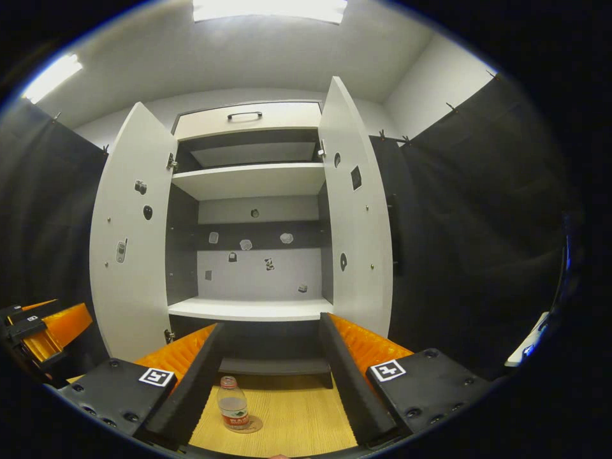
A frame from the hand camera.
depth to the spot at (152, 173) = 39.3 centimetres
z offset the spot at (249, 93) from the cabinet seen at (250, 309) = 110.0 centimetres
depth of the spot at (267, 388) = 47.5 centimetres
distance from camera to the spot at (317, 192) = 85.7 centimetres
